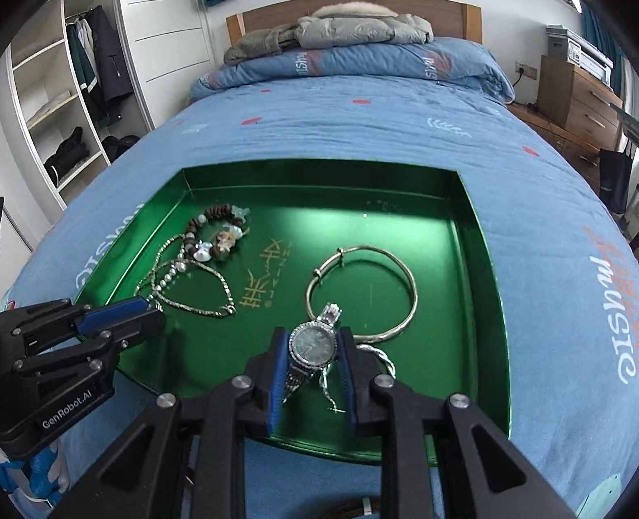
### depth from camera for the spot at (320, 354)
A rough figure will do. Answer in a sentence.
The spot at (320, 354) lies at roughly 10cm from the camera.

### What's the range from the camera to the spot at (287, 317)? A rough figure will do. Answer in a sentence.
The camera is separated from the spot at (287, 317) by 15cm.

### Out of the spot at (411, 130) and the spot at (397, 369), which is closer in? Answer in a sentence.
The nearer to the camera, of the spot at (411, 130) and the spot at (397, 369), is the spot at (397, 369).

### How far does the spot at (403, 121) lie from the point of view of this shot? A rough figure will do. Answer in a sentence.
The estimated depth of the spot at (403, 121) from the camera is 39cm.

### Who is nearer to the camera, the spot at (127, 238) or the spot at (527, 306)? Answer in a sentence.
Looking at the spot at (127, 238) and the spot at (527, 306), what sits nearer the lens is the spot at (527, 306).

